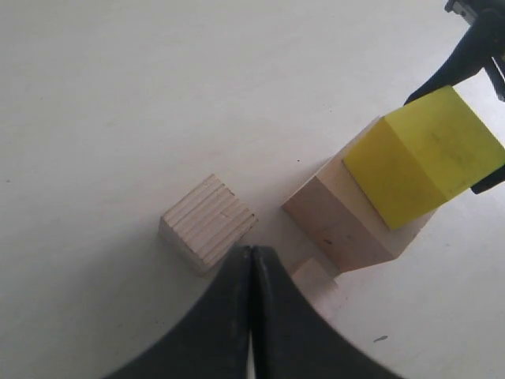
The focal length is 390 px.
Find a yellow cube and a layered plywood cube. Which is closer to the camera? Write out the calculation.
Yellow cube: at (423, 154), depth ≈ 22.0 cm
Layered plywood cube: at (312, 280), depth ≈ 28.4 cm
Comparison: 22.0 < 28.4
Answer: yellow cube
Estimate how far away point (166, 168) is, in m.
0.327
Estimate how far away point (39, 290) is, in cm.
27.2
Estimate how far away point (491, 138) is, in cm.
23.6
